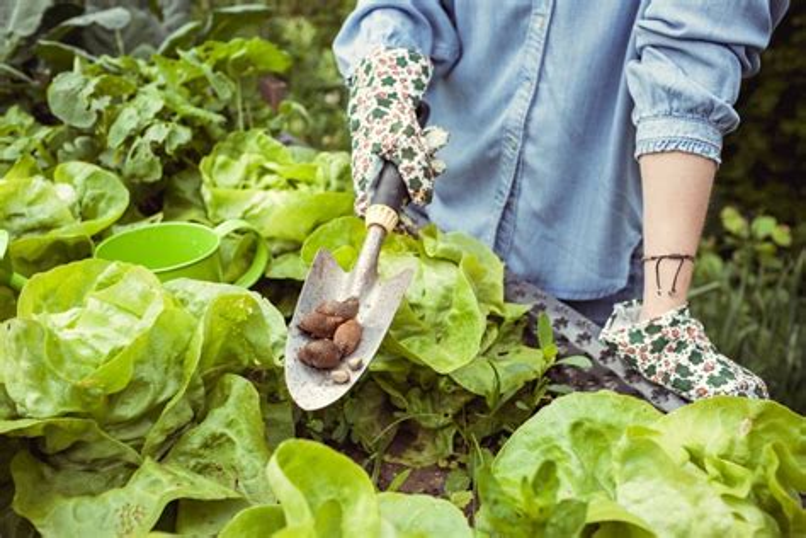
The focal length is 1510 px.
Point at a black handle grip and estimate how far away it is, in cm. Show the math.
Pixel: (391, 174)
Edge pixels: (385, 205), (425, 103)
Span in pixels = √((425 − 385)² + (205 − 103)²) = 110 px
Actual span ≈ 10.7 cm
Depth = focal length × actual span / span in pixels = 1510 × 10.7 / 110 = 146.9 cm
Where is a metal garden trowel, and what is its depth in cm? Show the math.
Pixel: (347, 288)
Edge pixels: (306, 407), (425, 108)
Span in pixels = √((425 − 306)² + (407 − 108)²) = 322 px
Actual span ≈ 29.6 cm
Depth = focal length × actual span / span in pixels = 1510 × 29.6 / 322 = 138.8 cm
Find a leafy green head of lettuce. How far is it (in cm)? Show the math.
Pixel: (274, 186)
Edge pixels: (201, 172), (351, 200)
Span in pixels = √((351 − 201)² + (200 − 172)²) = 153 px
Actual span ≈ 16.9 cm
Depth = focal length × actual span / span in pixels = 1510 × 16.9 / 153 = 166.8 cm
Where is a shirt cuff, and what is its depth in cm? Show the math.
Pixel: (679, 137)
Edge pixels: (636, 131), (721, 140)
Span in pixels = √((721 − 636)² + (140 − 131)²) = 85 px
Actual span ≈ 8.1 cm
Depth = focal length × actual span / span in pixels = 1510 × 8.1 / 85 = 143.9 cm
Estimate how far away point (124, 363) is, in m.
1.213
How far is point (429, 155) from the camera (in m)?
1.497
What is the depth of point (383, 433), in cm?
135.4
